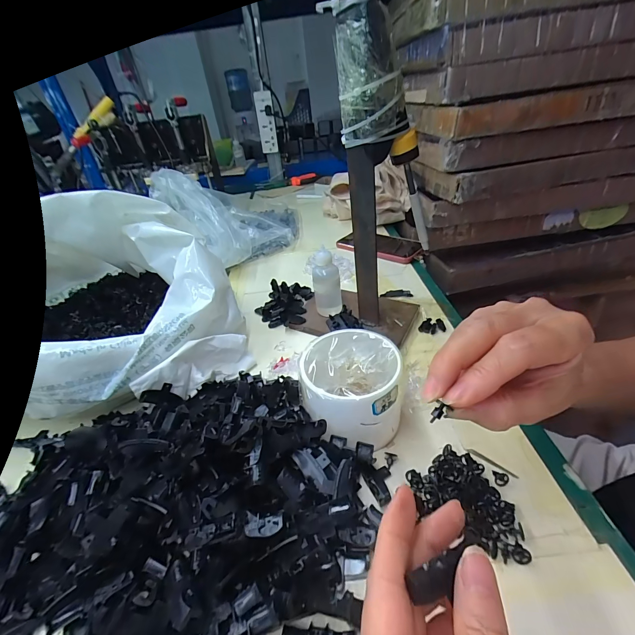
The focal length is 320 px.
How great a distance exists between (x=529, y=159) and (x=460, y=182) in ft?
0.43

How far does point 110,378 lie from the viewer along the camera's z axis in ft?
0.98

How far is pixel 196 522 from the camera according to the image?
213mm

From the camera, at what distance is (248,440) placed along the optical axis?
24.7 cm

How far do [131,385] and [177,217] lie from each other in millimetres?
225

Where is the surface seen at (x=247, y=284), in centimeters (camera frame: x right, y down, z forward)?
(-12.0, -5.7, 55.0)

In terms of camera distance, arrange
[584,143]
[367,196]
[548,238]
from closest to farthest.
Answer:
[367,196]
[584,143]
[548,238]

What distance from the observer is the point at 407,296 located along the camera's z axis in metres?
0.47

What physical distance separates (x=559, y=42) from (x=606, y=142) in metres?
0.19

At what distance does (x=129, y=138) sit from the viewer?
769 millimetres

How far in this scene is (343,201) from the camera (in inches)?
27.46

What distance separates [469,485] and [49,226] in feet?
1.61

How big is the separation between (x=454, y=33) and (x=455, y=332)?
62.9 centimetres

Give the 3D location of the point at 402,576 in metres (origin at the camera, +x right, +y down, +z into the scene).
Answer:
(0.037, 0.111, 0.138)

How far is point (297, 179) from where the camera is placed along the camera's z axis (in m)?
1.07

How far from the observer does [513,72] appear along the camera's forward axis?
1.718 ft

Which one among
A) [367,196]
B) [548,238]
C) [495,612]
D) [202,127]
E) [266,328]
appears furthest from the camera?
[202,127]

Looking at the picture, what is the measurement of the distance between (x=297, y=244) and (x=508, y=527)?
22.13 inches

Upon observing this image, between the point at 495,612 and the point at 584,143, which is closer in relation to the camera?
the point at 495,612

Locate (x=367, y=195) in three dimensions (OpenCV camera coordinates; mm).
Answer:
(49, -120, 317)

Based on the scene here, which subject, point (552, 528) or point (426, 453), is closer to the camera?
point (552, 528)

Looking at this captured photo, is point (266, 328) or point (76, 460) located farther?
point (266, 328)

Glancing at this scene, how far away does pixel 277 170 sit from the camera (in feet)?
3.59
